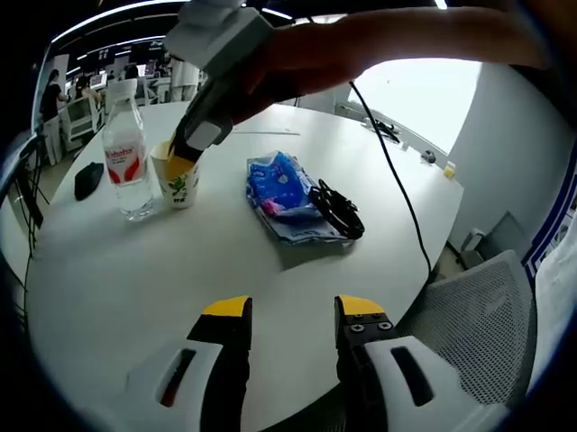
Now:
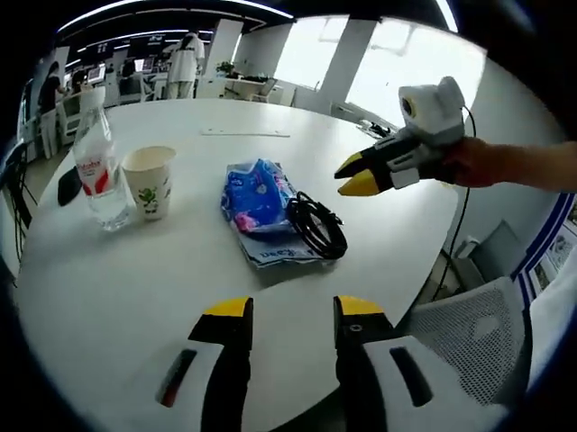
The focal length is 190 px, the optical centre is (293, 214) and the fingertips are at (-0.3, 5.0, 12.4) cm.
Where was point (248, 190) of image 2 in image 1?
[270, 180]
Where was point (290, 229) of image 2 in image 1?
[315, 213]
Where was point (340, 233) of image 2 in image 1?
[357, 218]
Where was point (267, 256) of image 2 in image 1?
[296, 235]
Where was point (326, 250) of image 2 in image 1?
[347, 230]
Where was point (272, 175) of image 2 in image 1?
[292, 166]
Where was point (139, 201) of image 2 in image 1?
[168, 189]
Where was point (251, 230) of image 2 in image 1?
[278, 214]
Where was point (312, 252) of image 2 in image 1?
[334, 233]
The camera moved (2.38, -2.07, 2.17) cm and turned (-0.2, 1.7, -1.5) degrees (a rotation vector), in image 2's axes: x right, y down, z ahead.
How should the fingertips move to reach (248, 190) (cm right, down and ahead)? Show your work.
Same point in image 1: (270, 180)
Lens distortion: too large to triangulate
Estimated depth ≈ 27.9 cm
Right of the camera ≈ -6.8 cm
Down from the camera ≈ -3.6 cm
From the fingertips = (right, down, depth) - fingertips = (-6.8, -3.6, 27.9) - (-0.3, 5.0, 12.4) = (-6.5, -8.6, 15.5) cm
Between the fingers? no
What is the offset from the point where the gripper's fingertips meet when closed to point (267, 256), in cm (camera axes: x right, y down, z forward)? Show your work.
Same point in image 1: (296, 235)
Lens distortion: small
Corrected for the turn = (296, 235) rotated by (0.2, -1.7, 1.5) degrees = (290, 234)
Shift in x = 290 - 267 = 23 px
Pixels from centre = 290 - 293 = -3 px
Depth = (focal length × move right - pixels from centre × move ahead) / shift = (190 × 2.38 - (-3) × 2.17) / 23 = (452.2 - (-6.51)) / 23 = 458.71 / 23 = 19.9 cm
Right of the camera = (x - centre x) × depth / focal length = (267 - 293) × 19.9 / 190 = -2.7 cm
Down from the camera = (y - centre y) × depth / focal length = (256 - 214) × 19.9 / 190 = 4.4 cm
From the fingertips = (right, down, depth) - fingertips = (-2.7, 4.4, 19.9) - (-0.3, 5.0, 12.4) = (-2.4, -0.6, 7.5) cm
Between the fingers? no
